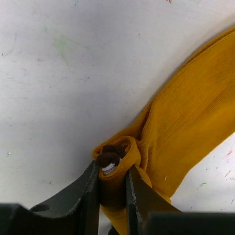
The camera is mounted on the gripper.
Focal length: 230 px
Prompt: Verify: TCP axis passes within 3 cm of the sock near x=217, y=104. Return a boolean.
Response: false

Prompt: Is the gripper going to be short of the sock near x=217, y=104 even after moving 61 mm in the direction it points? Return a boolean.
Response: false

